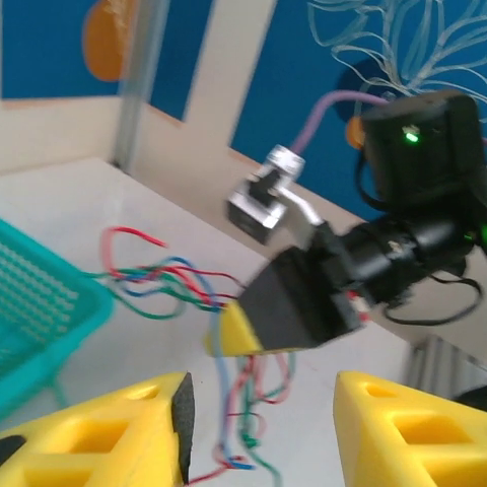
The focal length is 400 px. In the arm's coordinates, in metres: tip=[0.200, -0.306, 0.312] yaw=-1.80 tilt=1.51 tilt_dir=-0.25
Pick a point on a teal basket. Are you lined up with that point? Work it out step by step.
Teal basket: at (13, 308)
Where the gripper would land if lowered vertically: below the image
Error right in the image ~ -0.186 m
Error up in the image ~ 0.259 m
Image right, in the arm's axes = (cos(yaw), sin(yaw)) = (cos(-1.80), sin(-1.80)) = (-0.227, -0.974)
Image up, in the arm's axes = (-sin(yaw), cos(yaw)) = (0.974, -0.227)
Move = error right * image right + error up * image up = -0.186 * (-0.227, -0.974) + 0.259 * (0.974, -0.227) = (0.294, 0.122) m
Goal = tip + move = (0.200, -0.306) + (0.294, 0.122) = (0.494, -0.184) m
Length of the move = sqrt(0.294**2 + 0.122**2) = 0.318 m
Lined up (within 0.02 m)? 0.318 >= 0.02, so no
